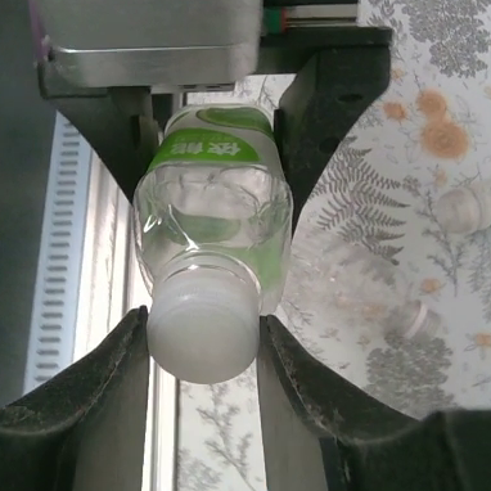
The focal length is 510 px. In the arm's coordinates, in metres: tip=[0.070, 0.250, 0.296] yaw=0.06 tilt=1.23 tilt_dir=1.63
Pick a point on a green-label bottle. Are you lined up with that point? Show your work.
Green-label bottle: at (212, 203)
Where the gripper would land if lowered straight down: (206, 323)
Gap right in the image ≈ 0.002 m
Gap up in the image ≈ 0.042 m
Image right, in the arm's axes = (cos(yaw), sin(yaw)) = (cos(0.06), sin(0.06)) = (0.998, 0.060)
Image up, in the arm's axes = (-sin(yaw), cos(yaw)) = (-0.060, 0.998)
Move = gap right × image right + gap up × image up = 0.002 × (0.998, 0.060) + 0.042 × (-0.060, 0.998) = (-0.001, 0.042) m
Target = tip + move = (0.070, 0.250) + (-0.001, 0.042) = (0.069, 0.292) m
Distance to move = √((-0.001)² + 0.042²) = 0.042 m
Lined up (within 0.02 m)? 0.042 ≥ 0.02, so no
